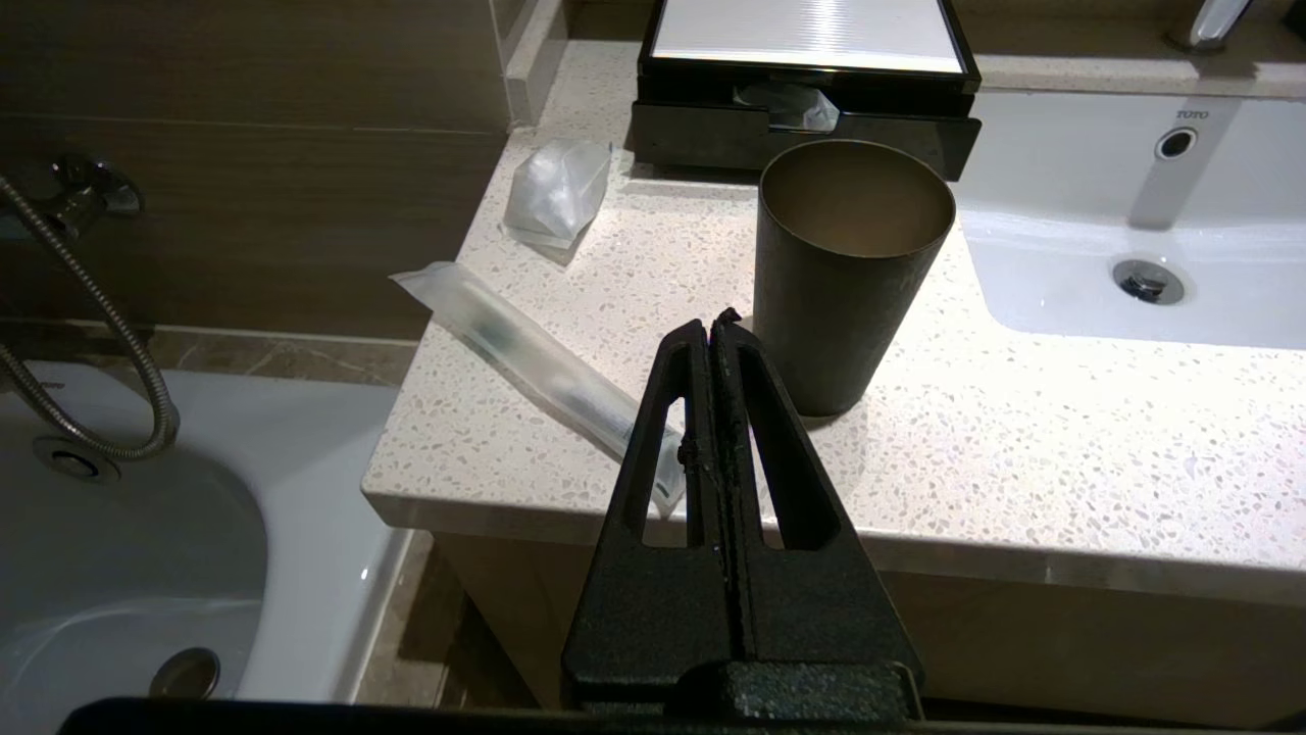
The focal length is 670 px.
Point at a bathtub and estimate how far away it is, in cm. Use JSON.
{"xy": [153, 572], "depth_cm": 86.5}
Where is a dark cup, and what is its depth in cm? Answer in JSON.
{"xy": [846, 265], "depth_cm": 24.0}
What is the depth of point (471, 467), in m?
0.31
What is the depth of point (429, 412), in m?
0.33
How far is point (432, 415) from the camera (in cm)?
33.2
